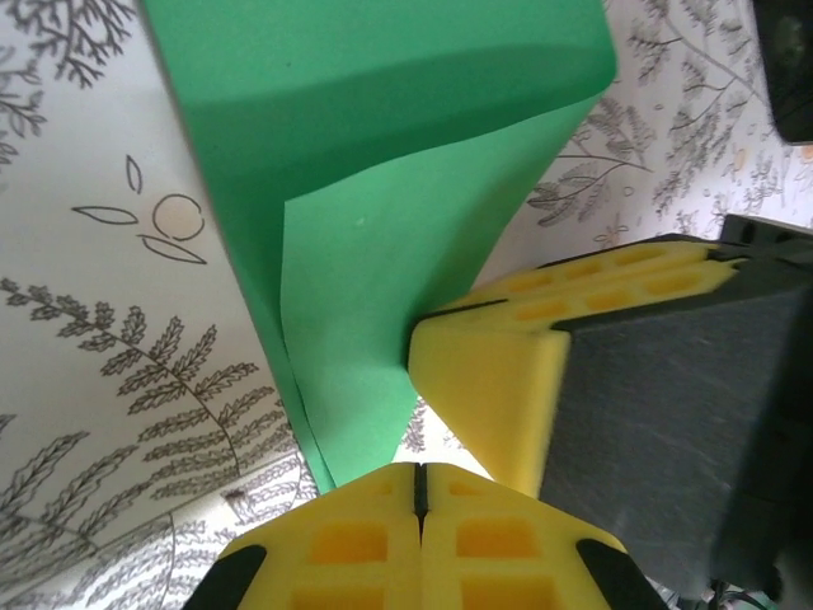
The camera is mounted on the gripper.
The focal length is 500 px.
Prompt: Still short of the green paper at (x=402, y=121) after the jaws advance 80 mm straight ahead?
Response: no

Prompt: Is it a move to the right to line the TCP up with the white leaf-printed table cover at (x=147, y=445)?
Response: no

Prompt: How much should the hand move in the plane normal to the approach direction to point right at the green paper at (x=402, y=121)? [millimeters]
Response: left: 4 mm, up: 62 mm

